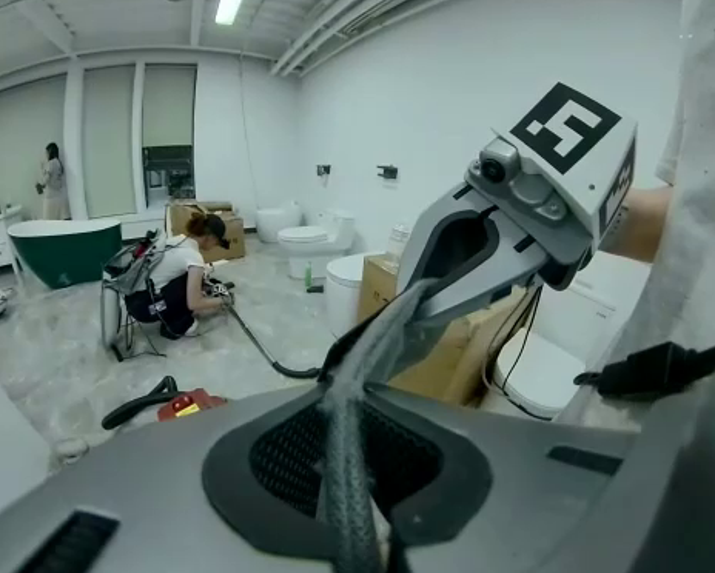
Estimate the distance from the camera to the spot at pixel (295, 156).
About 3.24 m from the camera.

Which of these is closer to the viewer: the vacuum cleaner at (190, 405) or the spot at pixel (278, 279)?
That's the vacuum cleaner at (190, 405).

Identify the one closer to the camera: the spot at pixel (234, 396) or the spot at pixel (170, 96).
The spot at pixel (234, 396) is nearer.

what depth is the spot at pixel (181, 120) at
Roughly 2.25 m from the viewpoint.

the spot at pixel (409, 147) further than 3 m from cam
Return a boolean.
false

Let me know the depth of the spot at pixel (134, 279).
Approximately 0.92 m.

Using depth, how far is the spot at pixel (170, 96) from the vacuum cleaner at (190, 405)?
Close to 3.90 m.

